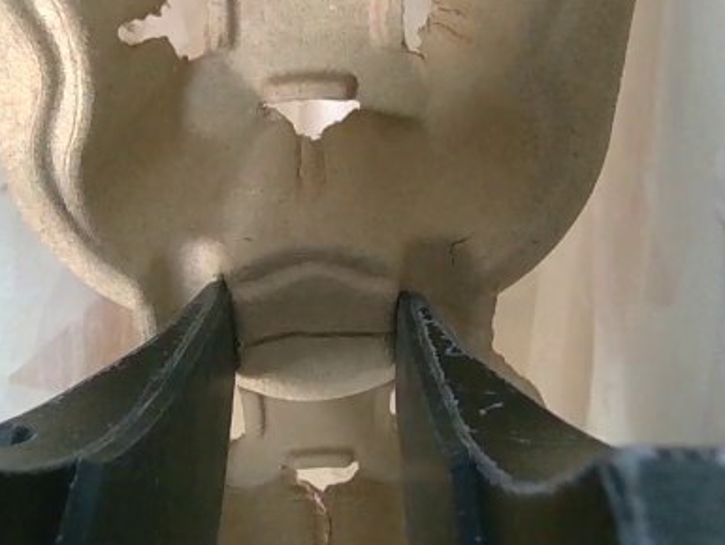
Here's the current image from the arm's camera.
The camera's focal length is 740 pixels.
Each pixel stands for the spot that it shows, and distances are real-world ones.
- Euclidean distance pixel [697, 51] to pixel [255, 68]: 19.3 centimetres
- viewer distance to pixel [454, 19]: 13.9 centimetres
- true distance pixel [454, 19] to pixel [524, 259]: 4.8 centimetres
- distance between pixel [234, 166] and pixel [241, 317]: 3.2 centimetres
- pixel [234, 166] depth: 15.0 centimetres
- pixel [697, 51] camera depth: 27.1 centimetres
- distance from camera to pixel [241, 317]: 14.1 centimetres
